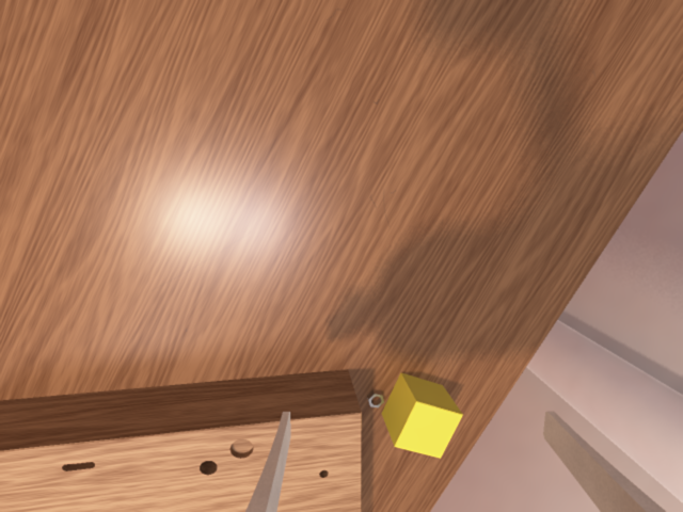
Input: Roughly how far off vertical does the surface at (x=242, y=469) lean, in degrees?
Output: 90
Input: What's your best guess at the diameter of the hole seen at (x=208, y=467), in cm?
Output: 0.9
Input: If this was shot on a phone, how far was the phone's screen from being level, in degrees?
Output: 17
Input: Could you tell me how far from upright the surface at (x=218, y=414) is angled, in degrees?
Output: 0
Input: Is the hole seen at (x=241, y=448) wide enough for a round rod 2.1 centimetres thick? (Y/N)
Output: N
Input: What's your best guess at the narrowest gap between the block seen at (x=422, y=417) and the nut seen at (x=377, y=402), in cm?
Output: 0.4
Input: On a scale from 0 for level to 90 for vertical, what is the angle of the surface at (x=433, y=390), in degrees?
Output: 90
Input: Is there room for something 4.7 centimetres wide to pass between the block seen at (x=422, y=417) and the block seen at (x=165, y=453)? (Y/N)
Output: N
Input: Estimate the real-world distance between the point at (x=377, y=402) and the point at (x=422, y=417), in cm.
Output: 3.7
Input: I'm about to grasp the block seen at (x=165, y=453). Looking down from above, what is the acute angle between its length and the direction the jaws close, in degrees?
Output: 1
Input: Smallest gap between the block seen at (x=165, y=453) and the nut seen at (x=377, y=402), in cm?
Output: 1.3
